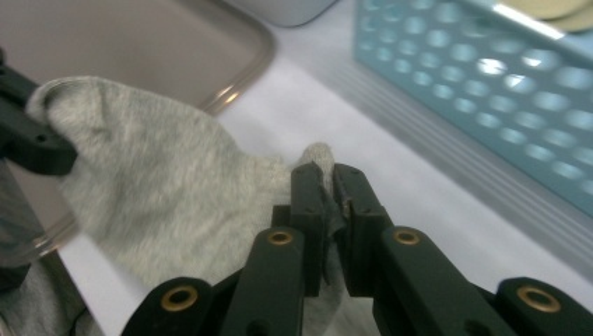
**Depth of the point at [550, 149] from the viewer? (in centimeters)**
15.3

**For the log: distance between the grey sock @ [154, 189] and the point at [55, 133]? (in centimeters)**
4.4

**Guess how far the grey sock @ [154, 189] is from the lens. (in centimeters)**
14.2

